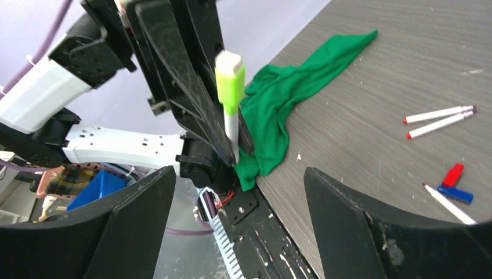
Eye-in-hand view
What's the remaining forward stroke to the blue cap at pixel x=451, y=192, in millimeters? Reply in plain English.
Along the gripper's pointing direction, the blue cap at pixel x=451, y=192 lies ahead of the fingertips by 65 millimeters.
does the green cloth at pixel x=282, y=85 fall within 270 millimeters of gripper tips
no
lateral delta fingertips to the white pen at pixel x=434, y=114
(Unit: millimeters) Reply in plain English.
I need to move sideways to line up with the white pen at pixel x=434, y=114, and the move is 287 millimeters right.
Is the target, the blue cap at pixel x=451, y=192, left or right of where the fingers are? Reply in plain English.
The side of the gripper that the blue cap at pixel x=451, y=192 is on is the right.
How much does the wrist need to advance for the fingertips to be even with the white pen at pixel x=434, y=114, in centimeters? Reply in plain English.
In the pointing direction, the distance still to close between the jaws and the white pen at pixel x=434, y=114 is 18.4 centimeters.
